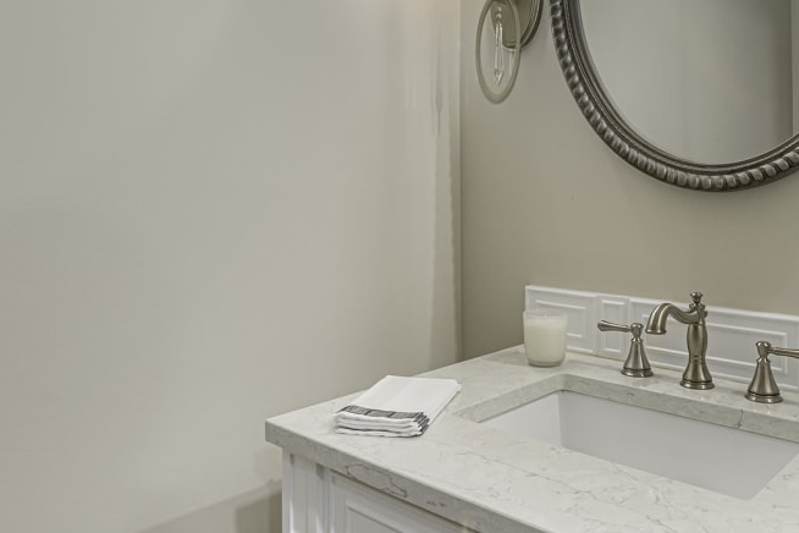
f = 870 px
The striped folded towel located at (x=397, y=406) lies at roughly 116 cm from the camera.
